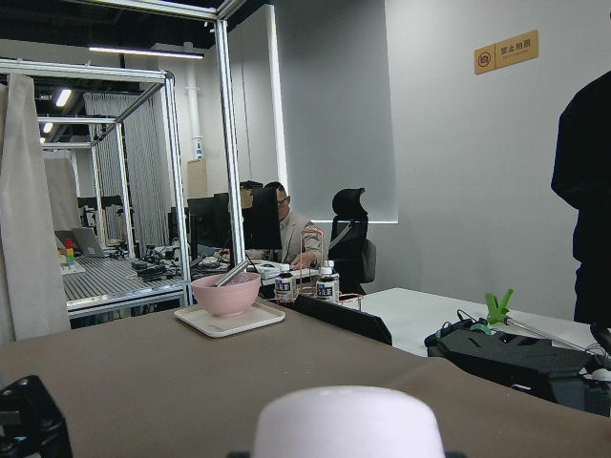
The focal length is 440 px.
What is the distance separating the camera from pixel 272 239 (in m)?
2.231

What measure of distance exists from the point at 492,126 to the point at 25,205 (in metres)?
2.540

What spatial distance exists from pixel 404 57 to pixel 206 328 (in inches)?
110.48

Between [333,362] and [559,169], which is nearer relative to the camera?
[333,362]

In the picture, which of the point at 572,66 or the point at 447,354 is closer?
the point at 447,354

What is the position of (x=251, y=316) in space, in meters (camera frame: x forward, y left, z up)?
(1.216, 0.152, -0.245)

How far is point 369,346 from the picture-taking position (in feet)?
3.026

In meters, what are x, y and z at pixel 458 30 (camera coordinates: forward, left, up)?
(2.866, -0.988, 1.285)

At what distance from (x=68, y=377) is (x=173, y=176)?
122.2cm

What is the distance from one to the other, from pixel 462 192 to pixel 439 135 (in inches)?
17.23

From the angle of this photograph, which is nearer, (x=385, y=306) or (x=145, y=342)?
(x=145, y=342)

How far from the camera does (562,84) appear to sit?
2.397 m

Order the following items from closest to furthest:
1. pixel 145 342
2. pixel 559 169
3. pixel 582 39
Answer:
1. pixel 145 342
2. pixel 559 169
3. pixel 582 39

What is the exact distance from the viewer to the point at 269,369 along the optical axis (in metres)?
0.844

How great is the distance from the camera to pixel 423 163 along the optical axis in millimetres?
3246

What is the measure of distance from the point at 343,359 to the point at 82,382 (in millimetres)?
506

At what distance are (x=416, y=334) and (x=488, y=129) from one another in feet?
6.415

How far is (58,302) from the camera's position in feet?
5.625

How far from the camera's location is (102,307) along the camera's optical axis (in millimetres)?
1772

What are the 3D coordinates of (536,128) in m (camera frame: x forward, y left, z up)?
(2.542, -1.322, 0.573)

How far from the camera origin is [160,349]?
1.005 m

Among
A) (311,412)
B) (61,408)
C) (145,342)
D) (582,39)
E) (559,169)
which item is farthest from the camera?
(582,39)

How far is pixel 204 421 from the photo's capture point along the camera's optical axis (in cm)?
66.7
